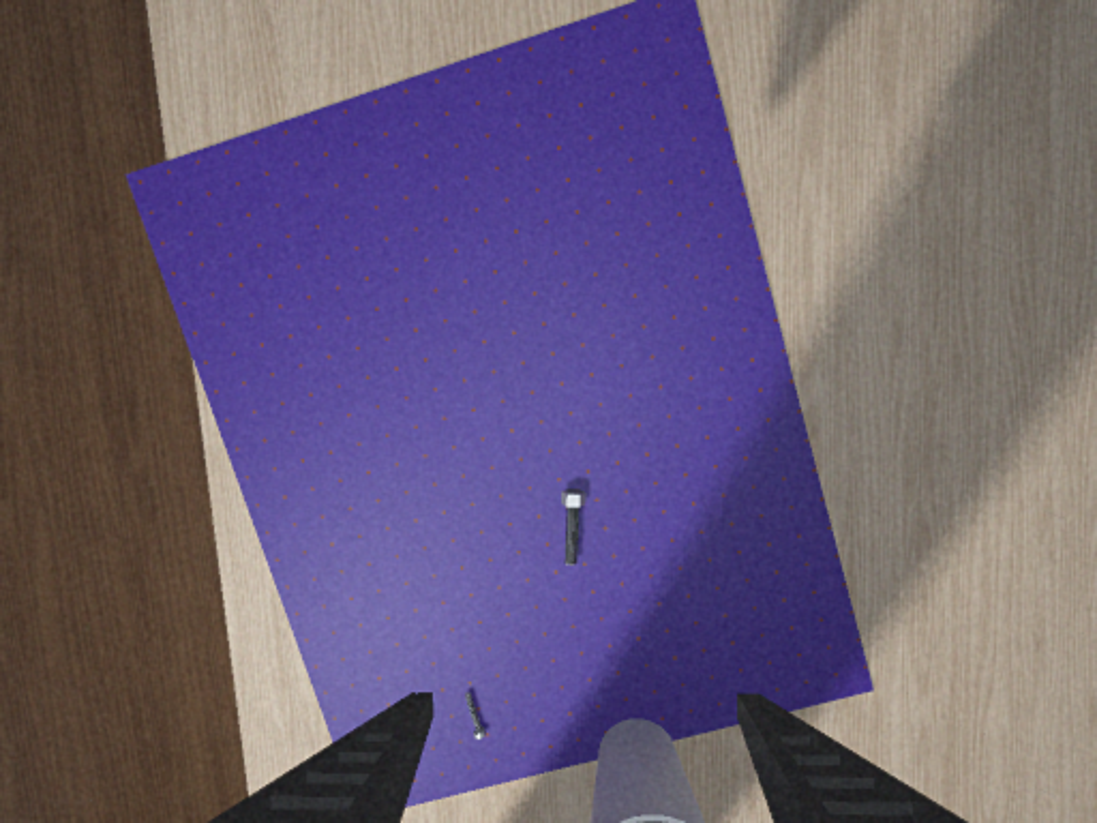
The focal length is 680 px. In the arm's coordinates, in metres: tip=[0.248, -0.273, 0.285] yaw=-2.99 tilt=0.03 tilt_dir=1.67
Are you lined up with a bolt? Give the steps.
Bolt: at (573, 506)
Where the gripper would land: (580, 460)
Gap right in the image ≈ -0.004 m
Gap up in the image ≈ -0.026 m
Image right, in the arm's axes = (cos(yaw), sin(yaw)) = (cos(-2.99), sin(-2.99)) = (-0.989, -0.151)
Image up, in the arm's axes = (-sin(yaw), cos(yaw)) = (0.151, -0.989)
Move = gap right × image right + gap up × image up = -0.004 × (-0.989, -0.151) + (-0.026) × (0.151, -0.989) = (0.000, 0.026) m
Goal = tip + move = (0.248, -0.273) + (0.000, 0.026) = (0.248, -0.247) m
Distance to move = √(0.000² + 0.026²) = 0.026 m
Lined up (within 0.02 m)? 0.026 ≥ 0.02, so no
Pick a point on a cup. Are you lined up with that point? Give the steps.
Cup: at (641, 779)
Where the gripper would land: (580, 460)
Gap right in the image ≈ 0.031 m
Gap up in the image ≈ -0.157 m
Image right, in the arm's axes = (cos(yaw), sin(yaw)) = (cos(-2.99), sin(-2.99)) = (-0.989, -0.151)
Image up, in the arm's axes = (-sin(yaw), cos(yaw)) = (0.151, -0.989)
Move = gap right × image right + gap up × image up = 0.031 × (-0.989, -0.151) + (-0.157) × (0.151, -0.989) = (-0.054, 0.151) m
Goal = tip + move = (0.248, -0.273) + (-0.054, 0.151) = (0.194, -0.122) m
Distance to move = √((-0.054)² + 0.151²) = 0.160 m
Lined up (within 0.02 m)? 0.160 ≥ 0.02, so no
